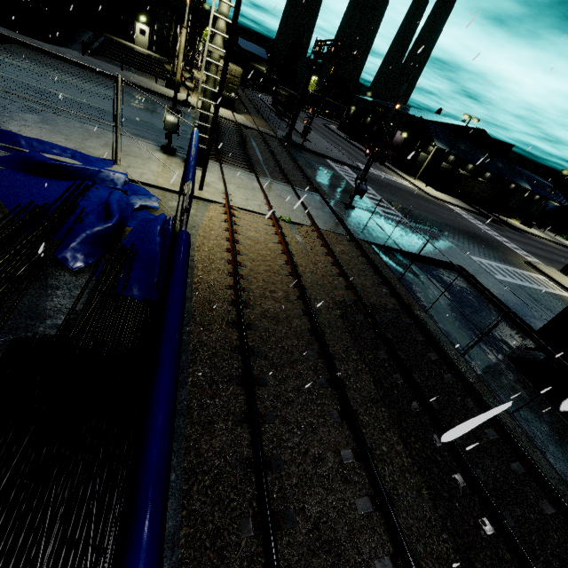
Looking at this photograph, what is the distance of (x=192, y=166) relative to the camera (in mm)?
5406

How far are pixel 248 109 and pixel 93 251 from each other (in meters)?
37.4

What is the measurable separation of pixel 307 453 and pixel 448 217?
33.0 m

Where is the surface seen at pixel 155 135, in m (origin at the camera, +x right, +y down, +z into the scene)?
(-7.58, -8.79, 16.80)

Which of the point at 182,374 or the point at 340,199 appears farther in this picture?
the point at 340,199

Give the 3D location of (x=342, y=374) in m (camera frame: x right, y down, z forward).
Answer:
(1.39, 2.18, 6.80)

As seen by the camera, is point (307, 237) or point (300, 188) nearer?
point (307, 237)

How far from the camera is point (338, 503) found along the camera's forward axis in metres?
4.61

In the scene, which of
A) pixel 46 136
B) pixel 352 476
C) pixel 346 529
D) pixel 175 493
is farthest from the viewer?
pixel 46 136

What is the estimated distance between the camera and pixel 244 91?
57312 mm

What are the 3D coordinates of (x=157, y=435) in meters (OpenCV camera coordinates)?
(-0.75, 0.90, 1.68)

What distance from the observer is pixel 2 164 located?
8.62 meters

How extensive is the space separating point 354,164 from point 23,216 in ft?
112

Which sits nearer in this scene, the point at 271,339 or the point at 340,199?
the point at 271,339

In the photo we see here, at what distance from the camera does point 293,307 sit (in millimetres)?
8195

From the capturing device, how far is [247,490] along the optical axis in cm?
427

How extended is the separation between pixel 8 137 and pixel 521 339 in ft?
72.8

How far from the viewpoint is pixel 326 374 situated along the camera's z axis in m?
6.66

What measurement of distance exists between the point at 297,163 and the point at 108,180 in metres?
16.6

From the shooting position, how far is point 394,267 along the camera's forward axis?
13.8 metres

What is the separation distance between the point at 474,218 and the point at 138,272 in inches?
1689

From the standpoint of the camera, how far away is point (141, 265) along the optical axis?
732cm

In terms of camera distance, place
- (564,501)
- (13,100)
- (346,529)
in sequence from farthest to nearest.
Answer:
(13,100)
(564,501)
(346,529)
